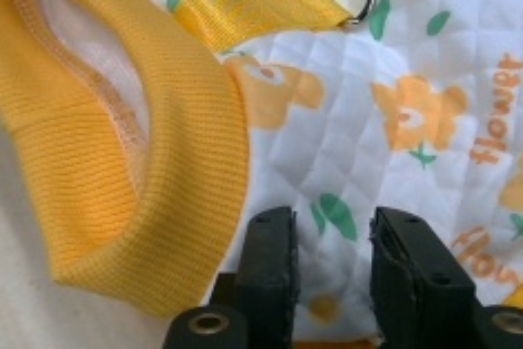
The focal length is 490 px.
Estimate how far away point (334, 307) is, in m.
0.10
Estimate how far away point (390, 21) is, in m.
0.15
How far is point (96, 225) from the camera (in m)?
0.10
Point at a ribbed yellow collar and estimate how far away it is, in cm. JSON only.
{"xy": [154, 141], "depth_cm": 8.8}
